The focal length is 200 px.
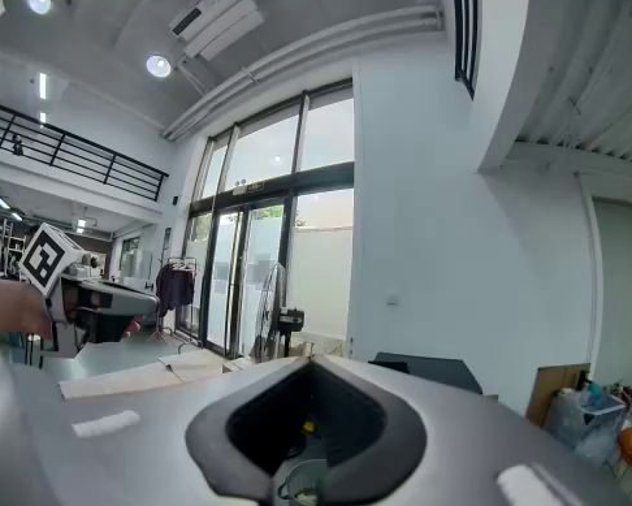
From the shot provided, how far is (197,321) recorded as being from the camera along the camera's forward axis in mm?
2978

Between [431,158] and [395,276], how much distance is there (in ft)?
3.680

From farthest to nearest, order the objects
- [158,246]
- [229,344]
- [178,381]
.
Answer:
[158,246] > [229,344] > [178,381]

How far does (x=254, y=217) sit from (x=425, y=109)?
2.499m

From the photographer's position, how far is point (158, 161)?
11.744 ft

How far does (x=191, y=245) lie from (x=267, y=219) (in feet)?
6.047

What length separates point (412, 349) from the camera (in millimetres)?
1393

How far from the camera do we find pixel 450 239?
1408 millimetres

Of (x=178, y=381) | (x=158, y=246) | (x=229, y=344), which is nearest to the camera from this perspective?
(x=178, y=381)

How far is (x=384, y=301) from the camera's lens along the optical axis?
1.573 meters

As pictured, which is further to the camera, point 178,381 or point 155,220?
point 155,220

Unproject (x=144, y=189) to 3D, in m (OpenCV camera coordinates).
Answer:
(-3.706, -1.426, 3.387)

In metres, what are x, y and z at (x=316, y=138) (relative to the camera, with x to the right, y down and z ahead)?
(0.014, -1.579, 2.515)

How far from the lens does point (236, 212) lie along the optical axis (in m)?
2.921

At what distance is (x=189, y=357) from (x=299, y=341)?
178.0cm

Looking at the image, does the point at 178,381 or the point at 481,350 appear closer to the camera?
the point at 481,350

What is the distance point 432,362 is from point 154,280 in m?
4.609

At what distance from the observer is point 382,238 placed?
5.451 feet

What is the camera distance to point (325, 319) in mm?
2044

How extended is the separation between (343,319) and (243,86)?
3.952m

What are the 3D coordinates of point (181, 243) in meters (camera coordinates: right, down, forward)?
(-2.600, -0.194, 3.372)

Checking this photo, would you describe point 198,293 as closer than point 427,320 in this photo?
No

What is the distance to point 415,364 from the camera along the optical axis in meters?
1.022
